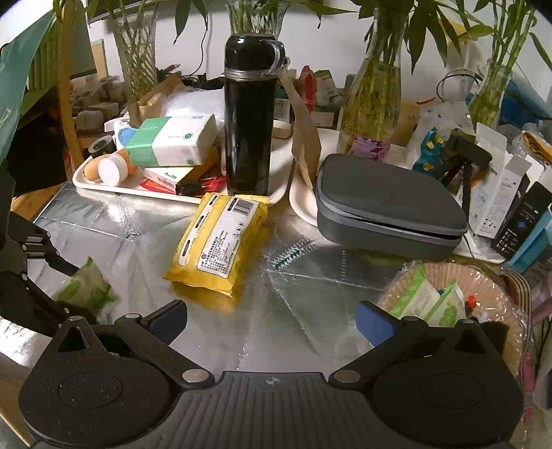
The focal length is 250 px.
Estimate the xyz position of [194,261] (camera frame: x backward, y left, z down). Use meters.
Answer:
(-0.272, 0.084, 0.024)

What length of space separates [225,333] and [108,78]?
1124 millimetres

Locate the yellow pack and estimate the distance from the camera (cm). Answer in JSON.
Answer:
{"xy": [220, 241], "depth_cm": 28.2}

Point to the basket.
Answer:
(497, 289)

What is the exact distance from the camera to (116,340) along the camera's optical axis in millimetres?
70

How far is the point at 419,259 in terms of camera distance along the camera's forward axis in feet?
0.959

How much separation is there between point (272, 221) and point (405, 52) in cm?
78.2

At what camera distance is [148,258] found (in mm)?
317

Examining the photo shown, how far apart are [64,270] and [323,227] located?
13.05 inches

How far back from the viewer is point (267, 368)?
0.242 meters

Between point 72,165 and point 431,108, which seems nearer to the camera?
point 431,108

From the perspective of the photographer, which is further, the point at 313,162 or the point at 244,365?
the point at 313,162

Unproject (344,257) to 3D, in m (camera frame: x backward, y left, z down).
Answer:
(-0.332, -0.095, 0.022)

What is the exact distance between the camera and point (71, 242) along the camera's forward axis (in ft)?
1.053

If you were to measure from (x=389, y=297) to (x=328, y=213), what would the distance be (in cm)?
12.0

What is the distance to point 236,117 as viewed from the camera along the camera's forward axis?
11.40 inches

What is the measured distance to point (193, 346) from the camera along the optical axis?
0.822 ft

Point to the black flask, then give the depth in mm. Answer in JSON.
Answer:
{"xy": [250, 114], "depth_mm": 282}

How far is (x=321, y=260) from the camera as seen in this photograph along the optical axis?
328 mm

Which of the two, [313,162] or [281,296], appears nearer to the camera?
[281,296]
